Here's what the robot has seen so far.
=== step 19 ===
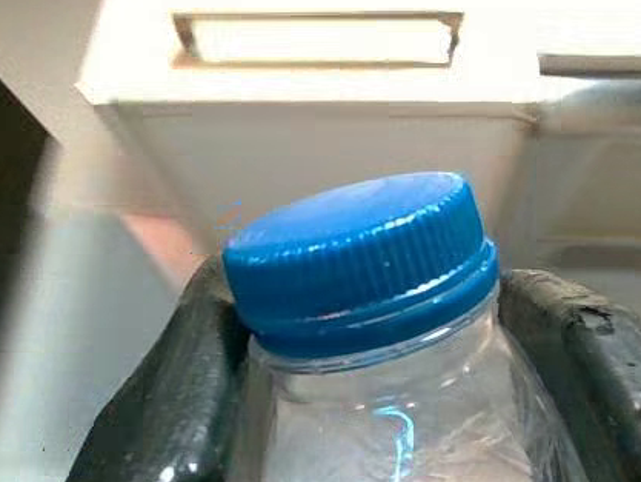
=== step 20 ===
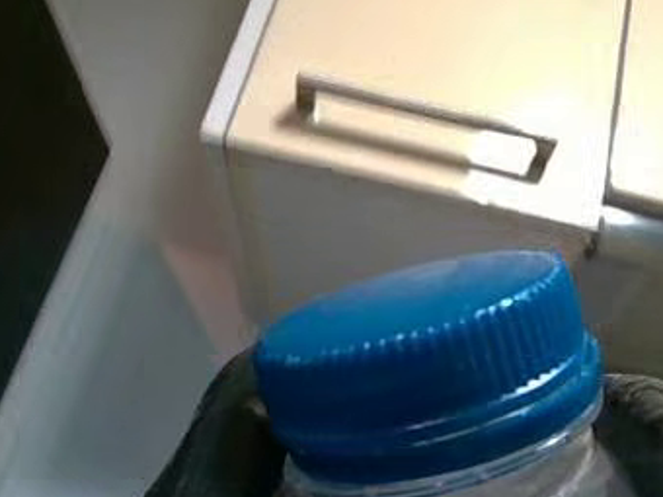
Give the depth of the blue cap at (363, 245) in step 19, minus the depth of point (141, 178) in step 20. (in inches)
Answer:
-32.4
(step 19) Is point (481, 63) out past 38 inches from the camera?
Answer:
No
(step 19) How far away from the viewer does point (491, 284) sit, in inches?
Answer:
2.9
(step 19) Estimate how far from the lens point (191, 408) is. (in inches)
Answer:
2.5
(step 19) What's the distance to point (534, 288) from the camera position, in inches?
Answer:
3.1
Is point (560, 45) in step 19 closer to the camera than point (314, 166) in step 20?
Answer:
Yes
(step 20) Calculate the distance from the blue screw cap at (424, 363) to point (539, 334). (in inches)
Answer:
0.4
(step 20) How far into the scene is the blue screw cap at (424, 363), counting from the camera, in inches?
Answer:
2.4
